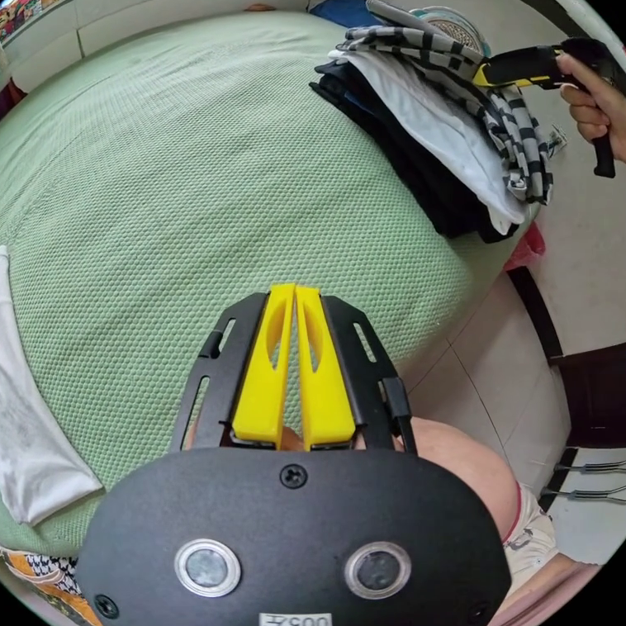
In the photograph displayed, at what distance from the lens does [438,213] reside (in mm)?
282

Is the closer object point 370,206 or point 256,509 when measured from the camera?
point 256,509

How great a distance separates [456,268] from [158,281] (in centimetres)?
38.4

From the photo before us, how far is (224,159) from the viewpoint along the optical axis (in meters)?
0.254

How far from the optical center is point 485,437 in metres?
0.833

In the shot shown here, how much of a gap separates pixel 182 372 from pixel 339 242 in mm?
223

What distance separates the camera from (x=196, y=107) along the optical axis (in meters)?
0.258

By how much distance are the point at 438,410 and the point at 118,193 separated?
1124 millimetres

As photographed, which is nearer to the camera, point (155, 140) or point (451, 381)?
point (155, 140)

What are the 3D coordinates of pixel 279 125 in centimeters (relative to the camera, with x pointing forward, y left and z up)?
(28.2, 4.7, 28.5)

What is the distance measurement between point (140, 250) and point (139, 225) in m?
0.035

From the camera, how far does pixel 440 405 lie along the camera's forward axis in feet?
2.738

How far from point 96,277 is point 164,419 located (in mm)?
177

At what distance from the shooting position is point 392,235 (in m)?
0.283

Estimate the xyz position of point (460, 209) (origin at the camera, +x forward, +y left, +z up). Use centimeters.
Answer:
(25.0, -19.3, 13.0)

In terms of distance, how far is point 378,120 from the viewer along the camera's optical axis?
0.263 metres

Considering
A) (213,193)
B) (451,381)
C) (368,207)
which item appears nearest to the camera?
(213,193)

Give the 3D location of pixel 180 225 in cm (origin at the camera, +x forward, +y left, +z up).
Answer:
(22.6, 15.0, 9.8)

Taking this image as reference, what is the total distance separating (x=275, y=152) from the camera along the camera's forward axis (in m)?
0.272

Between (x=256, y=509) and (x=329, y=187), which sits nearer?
(x=256, y=509)

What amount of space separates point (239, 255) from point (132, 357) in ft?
0.520

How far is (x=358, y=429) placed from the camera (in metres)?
0.069

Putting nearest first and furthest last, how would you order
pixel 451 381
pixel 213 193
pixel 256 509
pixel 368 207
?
pixel 256 509
pixel 213 193
pixel 368 207
pixel 451 381
